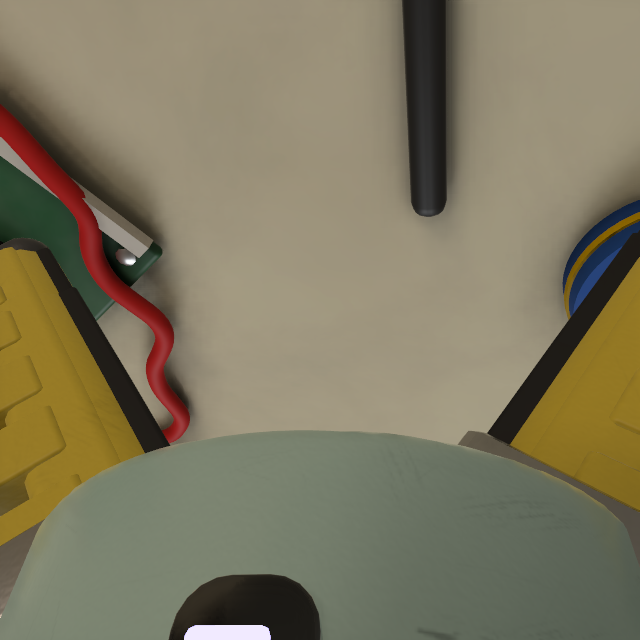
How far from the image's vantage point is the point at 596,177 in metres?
0.29

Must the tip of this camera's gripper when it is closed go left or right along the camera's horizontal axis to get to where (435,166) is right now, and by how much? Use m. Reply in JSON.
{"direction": "right", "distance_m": 0.049}

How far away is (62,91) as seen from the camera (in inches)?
11.53

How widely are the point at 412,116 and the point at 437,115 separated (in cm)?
1.1

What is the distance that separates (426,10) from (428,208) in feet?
0.30

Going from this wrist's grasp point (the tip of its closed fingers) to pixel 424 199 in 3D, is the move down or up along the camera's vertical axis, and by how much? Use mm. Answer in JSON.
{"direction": "up", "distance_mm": 49}

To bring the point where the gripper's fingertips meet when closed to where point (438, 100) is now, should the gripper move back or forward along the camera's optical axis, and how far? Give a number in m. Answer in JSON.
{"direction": "forward", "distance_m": 0.141}

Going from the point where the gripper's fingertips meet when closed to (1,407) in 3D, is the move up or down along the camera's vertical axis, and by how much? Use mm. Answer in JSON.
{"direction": "down", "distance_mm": 23}

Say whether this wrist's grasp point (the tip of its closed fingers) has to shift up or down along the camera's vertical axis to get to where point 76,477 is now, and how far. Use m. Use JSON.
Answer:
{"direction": "down", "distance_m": 0.029}

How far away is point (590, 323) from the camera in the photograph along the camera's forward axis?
7.7 cm

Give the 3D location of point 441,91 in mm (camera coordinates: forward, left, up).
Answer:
(258, -53, 100)

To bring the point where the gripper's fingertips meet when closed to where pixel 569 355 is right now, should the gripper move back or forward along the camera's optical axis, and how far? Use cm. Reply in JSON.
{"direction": "back", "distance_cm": 4.4}

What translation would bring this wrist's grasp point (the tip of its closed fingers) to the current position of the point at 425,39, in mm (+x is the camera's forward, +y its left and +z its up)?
(125, -38, 105)

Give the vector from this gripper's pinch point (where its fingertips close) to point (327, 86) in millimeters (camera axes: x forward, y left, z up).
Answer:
(159, 2, 99)

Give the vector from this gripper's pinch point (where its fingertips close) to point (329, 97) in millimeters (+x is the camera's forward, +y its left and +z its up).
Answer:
(163, 1, 95)

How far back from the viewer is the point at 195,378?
423mm

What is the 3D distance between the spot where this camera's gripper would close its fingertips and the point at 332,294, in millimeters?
241

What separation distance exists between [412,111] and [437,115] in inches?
0.44

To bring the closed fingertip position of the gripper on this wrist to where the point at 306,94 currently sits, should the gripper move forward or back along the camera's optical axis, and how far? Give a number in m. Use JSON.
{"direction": "forward", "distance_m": 0.163}

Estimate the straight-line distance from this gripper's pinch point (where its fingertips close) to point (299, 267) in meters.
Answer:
0.23
